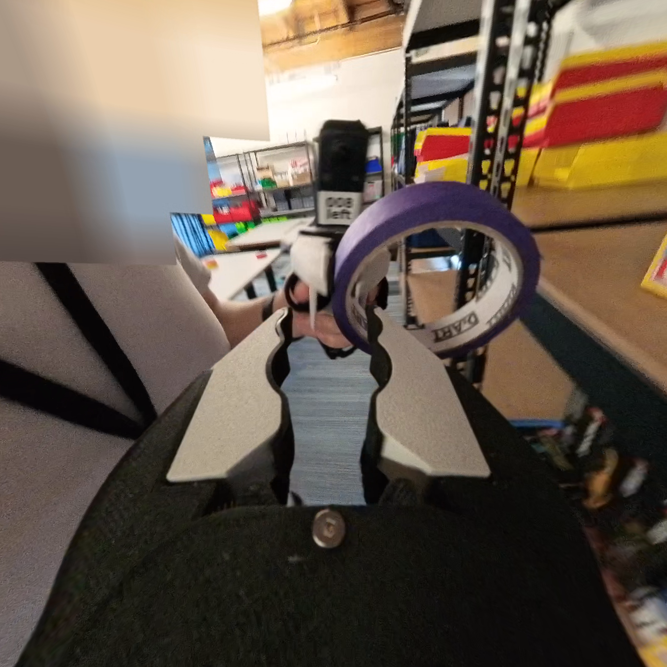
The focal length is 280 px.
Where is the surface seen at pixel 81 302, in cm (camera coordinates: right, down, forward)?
(-16.5, -2.0, 18.4)

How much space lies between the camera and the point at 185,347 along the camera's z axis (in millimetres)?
256

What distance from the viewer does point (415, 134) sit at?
2.179 meters

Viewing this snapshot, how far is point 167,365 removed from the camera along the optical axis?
0.237m

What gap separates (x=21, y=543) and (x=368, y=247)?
0.740 ft

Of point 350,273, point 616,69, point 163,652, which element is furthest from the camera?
point 616,69

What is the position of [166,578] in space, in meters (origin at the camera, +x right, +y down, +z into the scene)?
(-0.026, 0.039, 0.044)

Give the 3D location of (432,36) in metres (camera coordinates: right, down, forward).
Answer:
(0.431, -1.291, 1.217)

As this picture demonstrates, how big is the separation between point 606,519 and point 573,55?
1.093 metres

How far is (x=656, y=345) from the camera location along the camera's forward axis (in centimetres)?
19.3

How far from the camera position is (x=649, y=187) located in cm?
65.3

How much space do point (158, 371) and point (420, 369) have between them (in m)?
0.220

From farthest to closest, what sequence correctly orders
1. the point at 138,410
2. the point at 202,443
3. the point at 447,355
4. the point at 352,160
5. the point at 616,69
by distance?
the point at 616,69 > the point at 352,160 > the point at 138,410 > the point at 447,355 > the point at 202,443

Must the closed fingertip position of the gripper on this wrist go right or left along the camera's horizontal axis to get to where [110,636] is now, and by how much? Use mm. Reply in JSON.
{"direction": "left", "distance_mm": 29}

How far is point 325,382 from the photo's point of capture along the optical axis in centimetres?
205.3

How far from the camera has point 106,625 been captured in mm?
40

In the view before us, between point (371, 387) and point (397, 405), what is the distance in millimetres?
1900

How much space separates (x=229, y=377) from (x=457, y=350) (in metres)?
0.127

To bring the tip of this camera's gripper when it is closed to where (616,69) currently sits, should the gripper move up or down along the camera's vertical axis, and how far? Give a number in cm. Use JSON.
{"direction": "up", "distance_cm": 68.0}

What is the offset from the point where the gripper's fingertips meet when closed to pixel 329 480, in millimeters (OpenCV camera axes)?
(-18, 746, 1244)

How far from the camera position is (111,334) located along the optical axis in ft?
0.647

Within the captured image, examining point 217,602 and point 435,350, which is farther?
point 435,350

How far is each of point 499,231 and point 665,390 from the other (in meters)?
0.166

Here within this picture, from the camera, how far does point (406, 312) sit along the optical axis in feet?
8.203

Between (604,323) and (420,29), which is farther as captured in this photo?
(420,29)

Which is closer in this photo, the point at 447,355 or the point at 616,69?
the point at 447,355

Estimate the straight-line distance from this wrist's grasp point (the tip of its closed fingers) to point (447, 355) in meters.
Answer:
0.074
